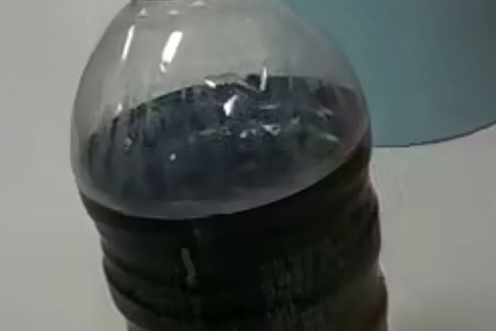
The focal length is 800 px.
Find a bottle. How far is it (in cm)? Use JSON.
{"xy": [222, 172], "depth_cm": 15.7}
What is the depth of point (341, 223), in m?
0.170
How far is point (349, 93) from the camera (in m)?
0.175
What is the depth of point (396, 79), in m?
0.396
